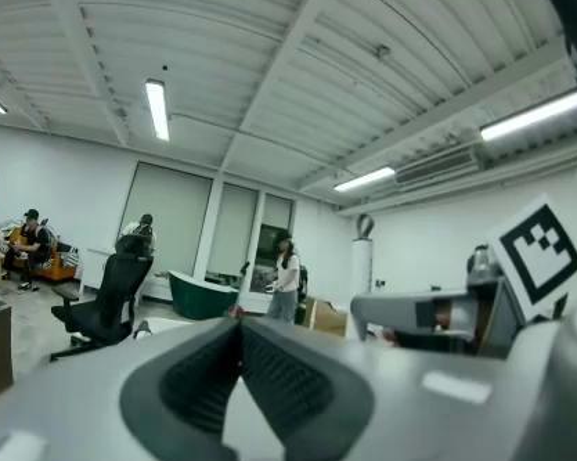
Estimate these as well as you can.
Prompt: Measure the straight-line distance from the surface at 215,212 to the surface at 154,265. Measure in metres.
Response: 1.5

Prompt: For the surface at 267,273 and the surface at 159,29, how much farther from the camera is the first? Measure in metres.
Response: 3.2

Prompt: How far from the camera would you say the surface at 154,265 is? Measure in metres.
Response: 3.2

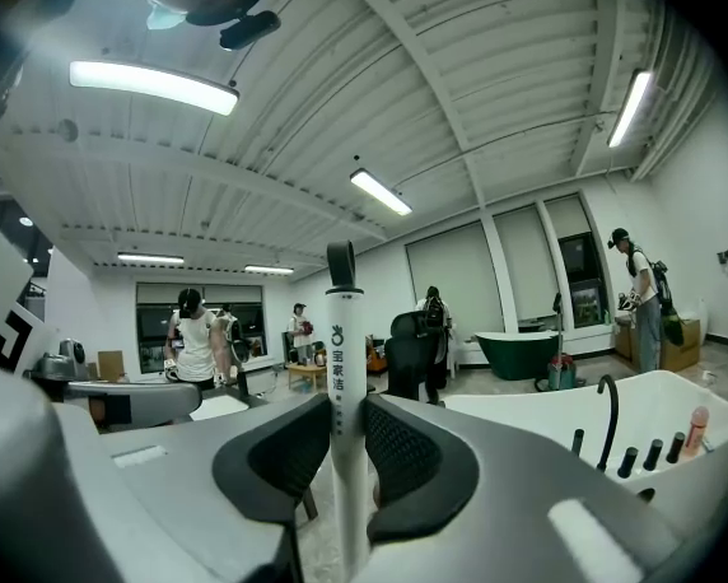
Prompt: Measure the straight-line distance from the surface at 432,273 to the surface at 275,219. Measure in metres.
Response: 2.9

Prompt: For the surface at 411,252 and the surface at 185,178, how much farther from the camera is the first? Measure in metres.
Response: 2.4

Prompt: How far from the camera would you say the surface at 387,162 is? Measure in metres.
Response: 2.0

